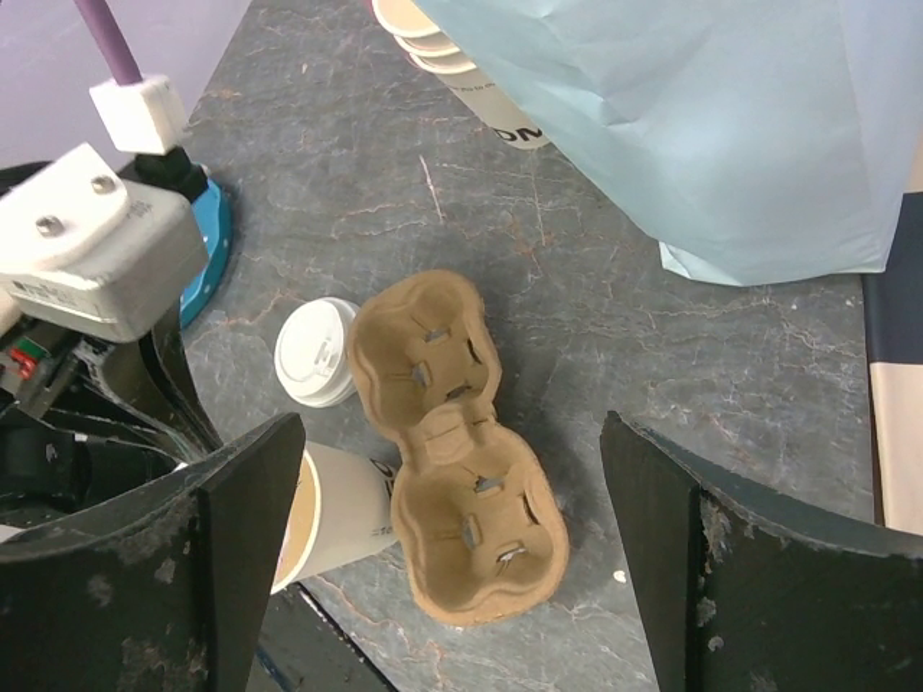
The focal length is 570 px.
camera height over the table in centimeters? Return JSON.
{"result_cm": 34.5}
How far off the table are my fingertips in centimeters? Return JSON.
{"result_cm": 21.4}
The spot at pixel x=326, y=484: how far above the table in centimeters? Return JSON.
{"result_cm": 10.3}
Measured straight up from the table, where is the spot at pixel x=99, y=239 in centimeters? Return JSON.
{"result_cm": 27.0}
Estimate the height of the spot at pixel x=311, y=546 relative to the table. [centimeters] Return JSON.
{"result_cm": 10.9}
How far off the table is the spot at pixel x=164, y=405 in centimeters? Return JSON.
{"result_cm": 19.2}
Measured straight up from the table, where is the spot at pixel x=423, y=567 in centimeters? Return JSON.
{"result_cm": 4.4}
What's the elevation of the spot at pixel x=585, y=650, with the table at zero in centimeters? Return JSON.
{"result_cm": 0.0}
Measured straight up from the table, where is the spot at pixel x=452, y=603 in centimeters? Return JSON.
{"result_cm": 4.3}
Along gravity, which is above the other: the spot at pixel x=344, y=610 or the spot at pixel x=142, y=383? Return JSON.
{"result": "spot at pixel x=142, y=383"}
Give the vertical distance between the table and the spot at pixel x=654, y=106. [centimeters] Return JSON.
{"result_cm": 19.7}
